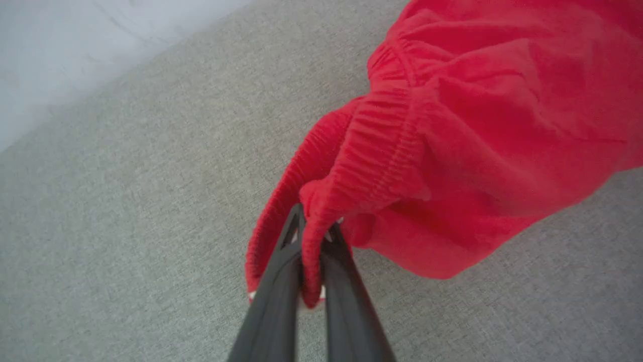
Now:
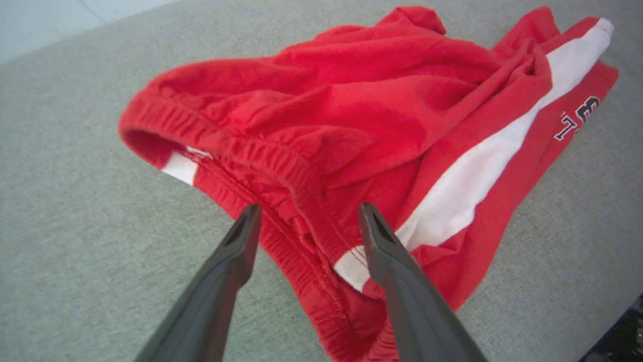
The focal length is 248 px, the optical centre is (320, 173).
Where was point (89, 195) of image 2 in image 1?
[232, 325]
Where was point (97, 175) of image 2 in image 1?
[234, 300]
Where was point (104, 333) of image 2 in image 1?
out of view
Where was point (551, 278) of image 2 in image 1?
out of view
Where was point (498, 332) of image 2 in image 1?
out of view
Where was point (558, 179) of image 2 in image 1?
out of view
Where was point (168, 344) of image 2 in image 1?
on the gripper
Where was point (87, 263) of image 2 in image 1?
out of view
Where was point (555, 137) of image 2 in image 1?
out of view
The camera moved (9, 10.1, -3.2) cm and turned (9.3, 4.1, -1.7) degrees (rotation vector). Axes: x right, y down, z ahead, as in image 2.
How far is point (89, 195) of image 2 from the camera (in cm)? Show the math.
Match in image 1: (232, 325)
Lens distortion: too large to triangulate
Depth ≈ 16.3 cm
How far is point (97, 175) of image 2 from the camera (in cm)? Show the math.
Match in image 1: (234, 300)
Lens distortion: too large to triangulate
Depth ≈ 16.9 cm
